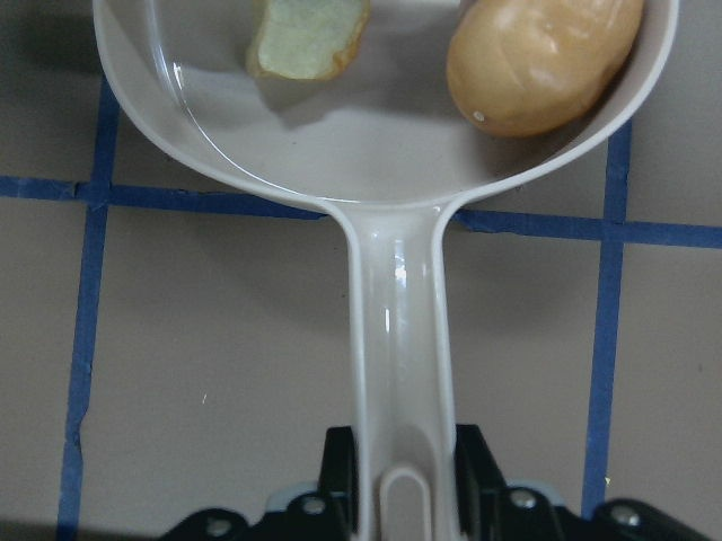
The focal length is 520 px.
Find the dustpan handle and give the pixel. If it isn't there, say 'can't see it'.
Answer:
(395, 339)
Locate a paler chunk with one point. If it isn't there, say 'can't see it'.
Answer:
(307, 34)
